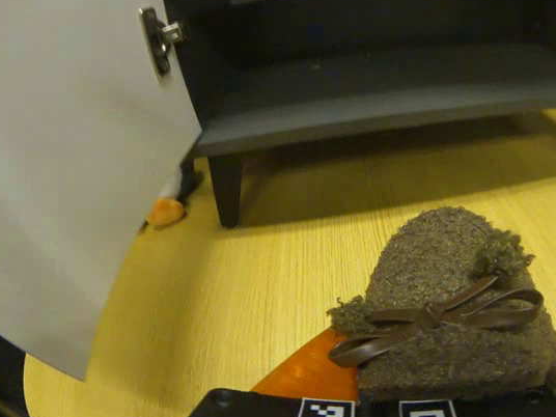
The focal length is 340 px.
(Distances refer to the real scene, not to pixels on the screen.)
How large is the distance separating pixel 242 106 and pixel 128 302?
0.274 metres

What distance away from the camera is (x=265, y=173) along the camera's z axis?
448 mm

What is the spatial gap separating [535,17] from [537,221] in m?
0.394

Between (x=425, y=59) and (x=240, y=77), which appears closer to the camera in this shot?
(x=425, y=59)

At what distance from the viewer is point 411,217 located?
31.1cm

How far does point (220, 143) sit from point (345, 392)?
246mm

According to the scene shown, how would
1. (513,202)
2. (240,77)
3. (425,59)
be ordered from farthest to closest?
(240,77) → (425,59) → (513,202)

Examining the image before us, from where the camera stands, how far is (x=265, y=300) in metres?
0.293

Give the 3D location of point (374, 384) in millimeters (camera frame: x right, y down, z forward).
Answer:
(25, 63, 88)

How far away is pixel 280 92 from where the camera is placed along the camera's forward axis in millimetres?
343

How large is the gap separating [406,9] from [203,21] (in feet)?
1.035

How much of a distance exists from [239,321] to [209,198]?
0.691 ft

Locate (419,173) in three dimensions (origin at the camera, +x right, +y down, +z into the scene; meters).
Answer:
(0.163, -0.045, 0.357)

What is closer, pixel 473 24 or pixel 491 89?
pixel 491 89

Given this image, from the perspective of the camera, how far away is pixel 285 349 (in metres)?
0.248

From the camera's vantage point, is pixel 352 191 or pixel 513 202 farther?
pixel 352 191

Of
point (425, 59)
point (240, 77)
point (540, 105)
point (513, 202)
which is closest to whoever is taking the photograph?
point (540, 105)

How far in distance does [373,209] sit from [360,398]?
275 mm

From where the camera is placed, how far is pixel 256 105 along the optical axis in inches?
12.89

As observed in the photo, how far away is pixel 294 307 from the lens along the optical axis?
0.277m

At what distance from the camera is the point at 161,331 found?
11.62 inches

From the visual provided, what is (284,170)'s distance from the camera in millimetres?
442

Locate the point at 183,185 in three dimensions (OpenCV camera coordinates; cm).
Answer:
(-13.3, -3.2, 44.7)
